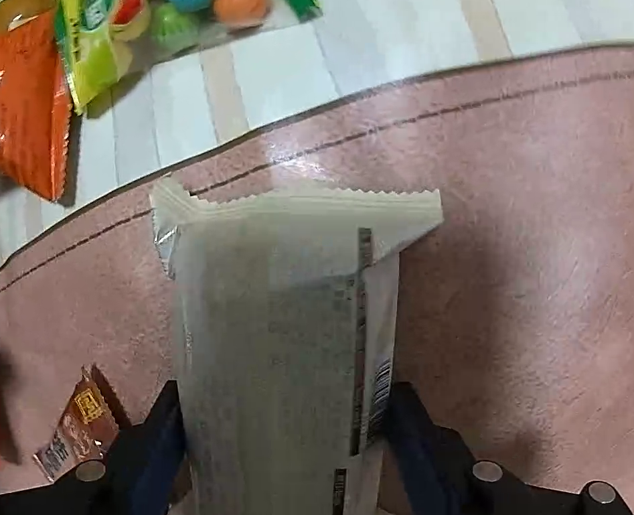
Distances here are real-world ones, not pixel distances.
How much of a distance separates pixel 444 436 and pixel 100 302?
0.13m

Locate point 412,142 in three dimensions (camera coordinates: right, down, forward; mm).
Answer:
(29, -34, 117)

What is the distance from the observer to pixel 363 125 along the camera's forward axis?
0.394 ft

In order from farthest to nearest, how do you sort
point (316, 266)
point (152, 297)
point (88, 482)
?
point (152, 297) → point (316, 266) → point (88, 482)

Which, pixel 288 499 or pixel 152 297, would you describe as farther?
pixel 152 297

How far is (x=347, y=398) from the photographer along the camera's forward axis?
95 millimetres

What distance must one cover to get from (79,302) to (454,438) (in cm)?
14.1

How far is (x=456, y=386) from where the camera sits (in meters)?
0.11

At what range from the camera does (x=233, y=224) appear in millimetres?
90

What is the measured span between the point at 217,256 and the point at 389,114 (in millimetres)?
68

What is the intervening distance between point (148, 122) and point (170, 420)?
0.10m

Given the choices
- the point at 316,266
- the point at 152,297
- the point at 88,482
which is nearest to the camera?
the point at 88,482

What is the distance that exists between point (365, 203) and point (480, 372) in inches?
2.45

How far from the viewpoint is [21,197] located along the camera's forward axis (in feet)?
0.49

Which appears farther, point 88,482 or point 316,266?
point 316,266

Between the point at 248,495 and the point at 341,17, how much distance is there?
151 mm

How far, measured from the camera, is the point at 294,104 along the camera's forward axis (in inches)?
4.92

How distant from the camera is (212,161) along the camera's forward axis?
0.13m

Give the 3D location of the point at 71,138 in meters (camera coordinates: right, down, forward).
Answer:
(-0.097, -0.050, 0.139)

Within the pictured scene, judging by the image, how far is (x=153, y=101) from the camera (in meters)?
0.14

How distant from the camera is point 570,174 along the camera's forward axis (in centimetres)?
10.5

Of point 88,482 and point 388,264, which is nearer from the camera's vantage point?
point 88,482

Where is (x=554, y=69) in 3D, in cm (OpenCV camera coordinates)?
(7.7, -6.1, 10.6)
